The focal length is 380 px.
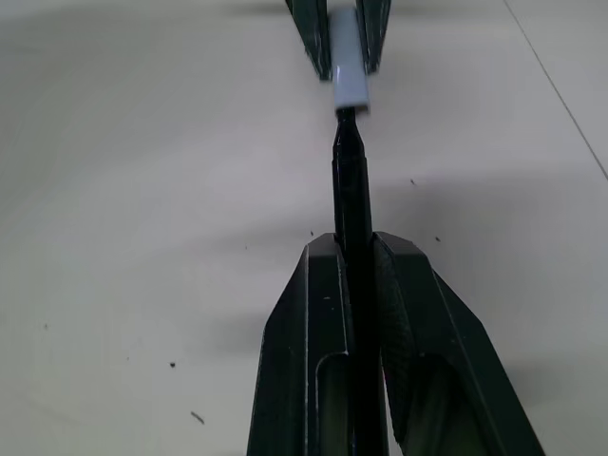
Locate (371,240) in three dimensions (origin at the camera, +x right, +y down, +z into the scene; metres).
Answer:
(0.018, 0.003, 0.092)

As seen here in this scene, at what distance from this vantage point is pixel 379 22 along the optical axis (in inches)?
4.38

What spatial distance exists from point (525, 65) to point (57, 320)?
295mm

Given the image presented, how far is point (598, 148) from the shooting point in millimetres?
218

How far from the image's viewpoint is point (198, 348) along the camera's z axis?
0.475 ft

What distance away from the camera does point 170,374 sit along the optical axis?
140 millimetres

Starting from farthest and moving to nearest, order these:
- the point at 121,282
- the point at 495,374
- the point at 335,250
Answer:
the point at 121,282
the point at 335,250
the point at 495,374

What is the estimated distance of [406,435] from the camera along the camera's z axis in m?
0.067

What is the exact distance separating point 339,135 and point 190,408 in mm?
110

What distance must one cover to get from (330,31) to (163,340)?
125 mm

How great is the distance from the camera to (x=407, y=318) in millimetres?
62

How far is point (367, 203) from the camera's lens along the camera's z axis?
96 mm

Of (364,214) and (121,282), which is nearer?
(364,214)

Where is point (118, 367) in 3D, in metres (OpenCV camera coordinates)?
(-0.068, 0.053, 0.140)

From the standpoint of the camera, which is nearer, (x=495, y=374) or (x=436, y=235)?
(x=495, y=374)

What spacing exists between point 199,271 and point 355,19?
0.362ft

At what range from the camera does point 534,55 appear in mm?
243

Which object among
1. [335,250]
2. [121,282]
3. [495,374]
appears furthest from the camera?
[121,282]

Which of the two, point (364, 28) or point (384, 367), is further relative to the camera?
point (364, 28)

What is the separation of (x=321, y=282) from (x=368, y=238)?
25 mm

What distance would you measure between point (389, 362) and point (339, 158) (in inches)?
2.06

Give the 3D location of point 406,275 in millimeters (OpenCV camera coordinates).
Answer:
(20, 9, 69)

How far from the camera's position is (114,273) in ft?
0.506
